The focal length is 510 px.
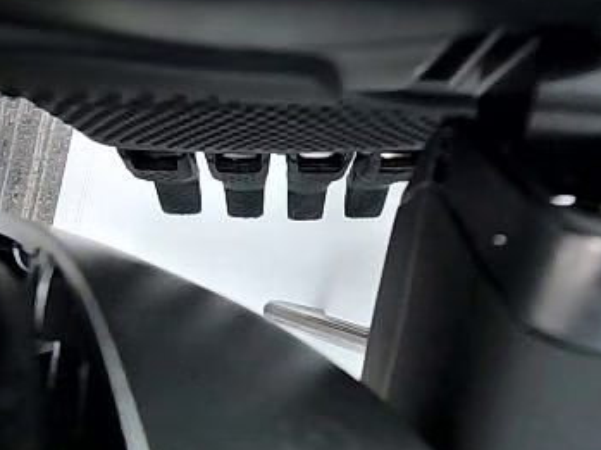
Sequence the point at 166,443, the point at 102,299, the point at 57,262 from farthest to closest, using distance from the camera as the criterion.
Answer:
the point at 57,262
the point at 102,299
the point at 166,443

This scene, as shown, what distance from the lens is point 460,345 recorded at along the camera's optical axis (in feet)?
0.209

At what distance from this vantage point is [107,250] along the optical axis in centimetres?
9.3

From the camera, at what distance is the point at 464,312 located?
6.4 centimetres

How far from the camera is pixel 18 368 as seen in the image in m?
0.079

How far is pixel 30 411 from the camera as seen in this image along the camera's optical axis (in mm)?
72

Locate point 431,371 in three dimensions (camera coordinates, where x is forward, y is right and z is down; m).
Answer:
(0.067, 0.018, 0.019)

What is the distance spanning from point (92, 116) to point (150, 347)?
0.039m

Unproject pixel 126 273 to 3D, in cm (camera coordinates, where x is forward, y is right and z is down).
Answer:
(7.8, -2.6, 0.7)

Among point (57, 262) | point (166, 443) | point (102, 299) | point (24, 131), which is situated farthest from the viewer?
point (24, 131)

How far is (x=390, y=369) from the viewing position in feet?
0.246

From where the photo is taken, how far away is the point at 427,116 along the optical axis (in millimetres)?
73

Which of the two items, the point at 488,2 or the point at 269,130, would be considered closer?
the point at 488,2

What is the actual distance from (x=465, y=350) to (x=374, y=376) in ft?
0.071

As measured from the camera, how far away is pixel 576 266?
0.055 metres

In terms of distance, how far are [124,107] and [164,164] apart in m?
0.048

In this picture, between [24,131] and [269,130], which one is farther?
[24,131]

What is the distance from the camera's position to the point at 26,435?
0.069 m

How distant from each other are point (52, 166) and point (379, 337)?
0.625 metres

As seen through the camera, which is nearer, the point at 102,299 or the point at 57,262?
the point at 102,299

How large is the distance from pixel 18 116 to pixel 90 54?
0.625 meters

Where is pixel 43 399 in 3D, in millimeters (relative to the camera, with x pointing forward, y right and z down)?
(75, -39, 27)
